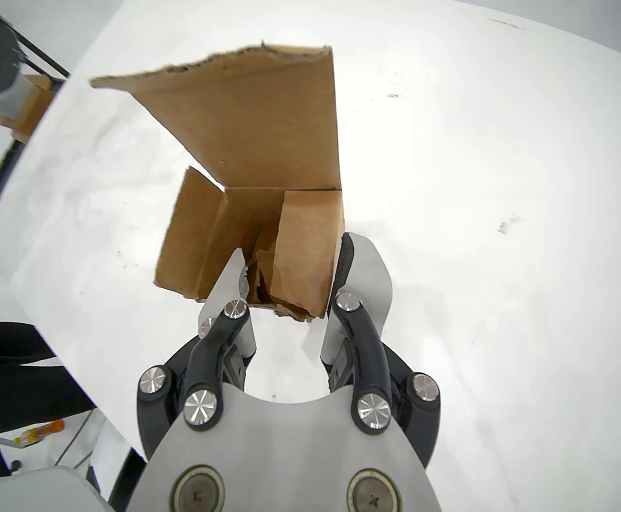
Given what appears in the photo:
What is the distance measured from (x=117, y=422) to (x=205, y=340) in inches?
10.74

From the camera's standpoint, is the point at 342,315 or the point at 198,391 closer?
the point at 198,391

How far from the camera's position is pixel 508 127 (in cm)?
20.1

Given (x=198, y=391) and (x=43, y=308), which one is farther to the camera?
(x=43, y=308)

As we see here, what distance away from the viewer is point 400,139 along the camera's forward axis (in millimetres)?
224

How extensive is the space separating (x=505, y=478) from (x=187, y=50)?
1.907 ft

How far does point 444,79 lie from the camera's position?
22.4 cm

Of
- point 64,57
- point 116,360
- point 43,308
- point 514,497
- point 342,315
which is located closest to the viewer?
point 342,315

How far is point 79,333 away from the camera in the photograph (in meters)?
0.28

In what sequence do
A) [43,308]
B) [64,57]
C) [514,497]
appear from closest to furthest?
[514,497], [43,308], [64,57]

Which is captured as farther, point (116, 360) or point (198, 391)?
point (116, 360)

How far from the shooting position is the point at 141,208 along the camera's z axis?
289 millimetres

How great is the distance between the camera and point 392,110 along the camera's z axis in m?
0.23

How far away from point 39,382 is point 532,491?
3.137 feet

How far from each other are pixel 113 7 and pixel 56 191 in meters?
2.41

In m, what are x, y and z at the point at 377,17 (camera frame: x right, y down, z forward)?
(0.089, -0.277, 0.258)

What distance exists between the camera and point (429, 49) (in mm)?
234

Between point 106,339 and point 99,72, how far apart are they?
0.45 meters

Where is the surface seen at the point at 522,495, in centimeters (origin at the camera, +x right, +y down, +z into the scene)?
(16.0, 17.3, 14.9)

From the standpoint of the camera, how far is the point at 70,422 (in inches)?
40.71

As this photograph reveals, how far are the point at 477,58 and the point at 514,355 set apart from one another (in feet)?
0.92

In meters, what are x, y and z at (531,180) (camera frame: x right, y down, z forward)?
(0.195, -0.063, 0.188)

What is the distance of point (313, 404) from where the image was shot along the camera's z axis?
6.2 centimetres
